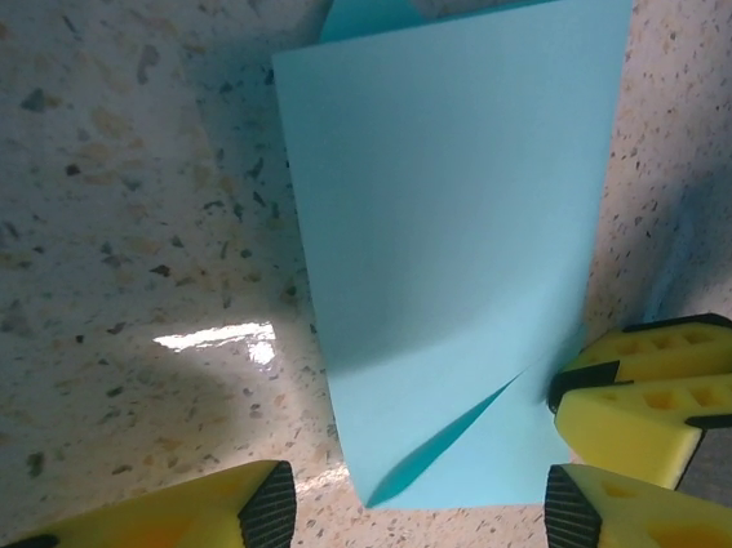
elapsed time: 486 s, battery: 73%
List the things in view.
A folded teal paper on a hard surface, with yellow and black gripper parts around it.
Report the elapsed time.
The elapsed time is 486 s.
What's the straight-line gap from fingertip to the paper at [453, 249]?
2.0 in.
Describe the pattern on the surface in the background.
Scattered multicolored speckles
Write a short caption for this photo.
Gripper reaching around folded teal paper
